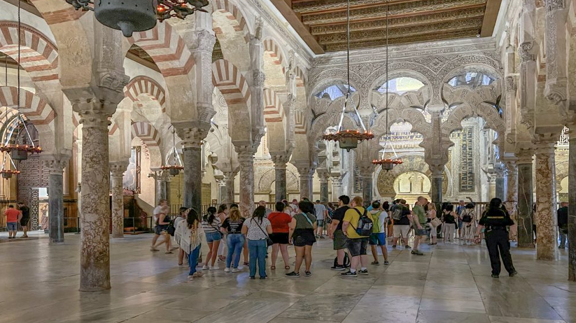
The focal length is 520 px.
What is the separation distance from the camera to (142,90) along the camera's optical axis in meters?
13.9

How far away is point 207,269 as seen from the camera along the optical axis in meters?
6.88

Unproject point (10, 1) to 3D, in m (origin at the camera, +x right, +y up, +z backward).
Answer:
(-5.04, 2.91, -9.37)

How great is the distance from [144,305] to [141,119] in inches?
474

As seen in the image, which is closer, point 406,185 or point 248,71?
point 248,71

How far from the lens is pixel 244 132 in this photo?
10716 millimetres

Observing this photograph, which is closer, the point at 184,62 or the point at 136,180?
the point at 184,62

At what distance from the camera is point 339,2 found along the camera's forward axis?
36.1 feet

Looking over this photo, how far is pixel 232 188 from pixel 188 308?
11.5 metres

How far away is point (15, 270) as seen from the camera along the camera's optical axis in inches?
274

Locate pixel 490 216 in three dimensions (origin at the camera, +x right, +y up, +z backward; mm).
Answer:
(2375, -641, -6080)

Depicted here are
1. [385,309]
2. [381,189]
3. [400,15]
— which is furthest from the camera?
[381,189]

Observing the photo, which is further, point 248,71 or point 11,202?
point 11,202

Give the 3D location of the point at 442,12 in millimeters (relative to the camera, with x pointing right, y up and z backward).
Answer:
(3528, 3408, -11824)

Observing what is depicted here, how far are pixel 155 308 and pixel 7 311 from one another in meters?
1.26

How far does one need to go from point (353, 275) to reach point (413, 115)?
8455 mm

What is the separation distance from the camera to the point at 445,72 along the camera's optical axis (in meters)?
13.5

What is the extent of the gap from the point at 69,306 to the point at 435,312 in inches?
126

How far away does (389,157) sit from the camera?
22.7 metres

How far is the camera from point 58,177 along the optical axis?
11.0 meters

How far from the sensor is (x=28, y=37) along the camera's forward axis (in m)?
9.73

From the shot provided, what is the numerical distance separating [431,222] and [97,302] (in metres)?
7.37

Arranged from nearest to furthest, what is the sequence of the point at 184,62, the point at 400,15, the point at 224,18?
the point at 184,62 → the point at 224,18 → the point at 400,15
